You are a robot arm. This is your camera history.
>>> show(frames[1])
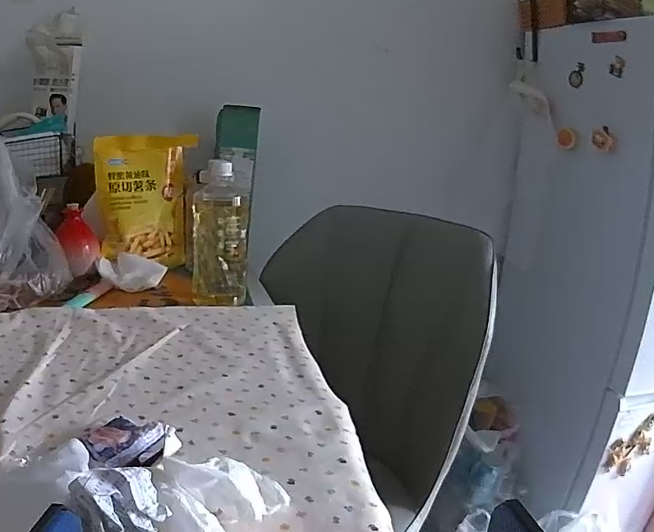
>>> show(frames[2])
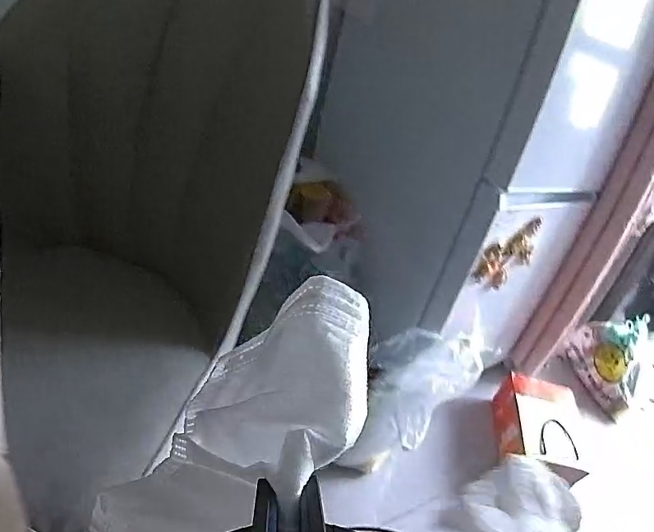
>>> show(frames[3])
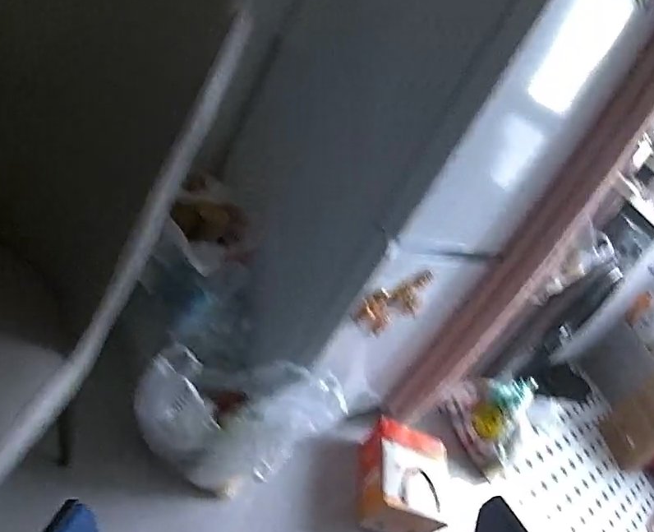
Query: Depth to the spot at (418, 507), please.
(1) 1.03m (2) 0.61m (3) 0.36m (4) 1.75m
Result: 1
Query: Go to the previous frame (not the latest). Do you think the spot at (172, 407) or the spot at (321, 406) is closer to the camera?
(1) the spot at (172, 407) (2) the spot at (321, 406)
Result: 2
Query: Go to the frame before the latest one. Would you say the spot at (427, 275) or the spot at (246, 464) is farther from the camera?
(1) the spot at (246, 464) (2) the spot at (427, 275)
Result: 2
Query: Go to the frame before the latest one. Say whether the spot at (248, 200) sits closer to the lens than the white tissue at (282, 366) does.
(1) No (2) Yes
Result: 1
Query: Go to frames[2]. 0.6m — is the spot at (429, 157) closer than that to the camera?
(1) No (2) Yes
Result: 1
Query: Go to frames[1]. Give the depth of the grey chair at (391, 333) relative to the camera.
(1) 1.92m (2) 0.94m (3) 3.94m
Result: 2
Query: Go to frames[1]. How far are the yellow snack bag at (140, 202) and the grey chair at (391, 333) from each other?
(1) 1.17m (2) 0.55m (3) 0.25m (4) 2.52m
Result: 2
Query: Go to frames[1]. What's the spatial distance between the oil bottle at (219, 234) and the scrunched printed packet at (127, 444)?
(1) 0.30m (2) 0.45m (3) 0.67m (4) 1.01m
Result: 2
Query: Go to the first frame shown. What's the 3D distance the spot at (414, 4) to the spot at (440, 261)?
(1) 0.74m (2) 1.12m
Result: 1
